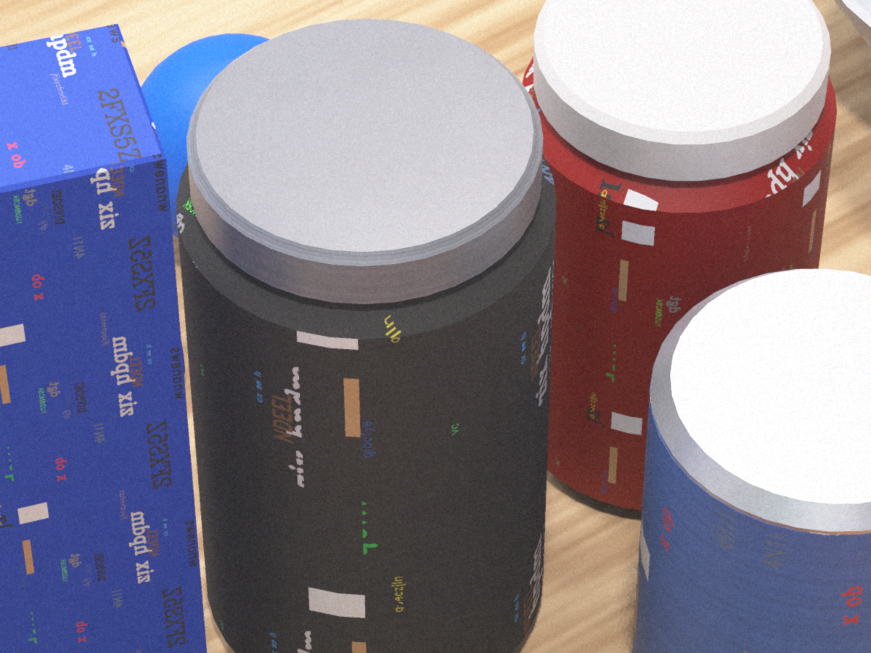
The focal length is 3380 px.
The distance between the lens and the spot at (242, 317) is 69.2 cm.
The estimated depth of the jar at (667, 192) from the camera is 74.2 cm.
The depth at the spot at (112, 541) is 69.9 cm.
